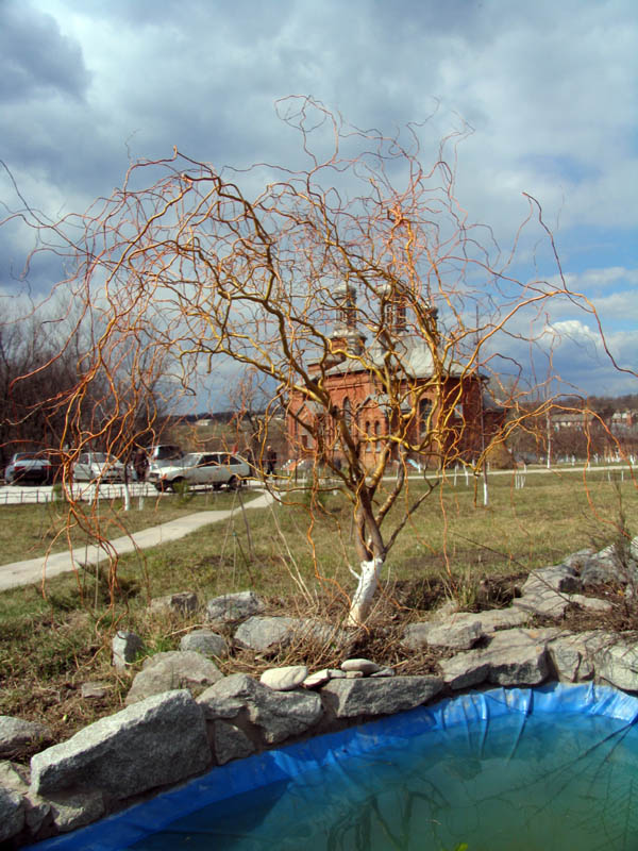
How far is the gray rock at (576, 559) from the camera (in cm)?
690.0
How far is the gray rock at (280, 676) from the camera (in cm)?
382.6
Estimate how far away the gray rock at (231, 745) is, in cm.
355.7
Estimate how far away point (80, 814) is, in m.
2.979
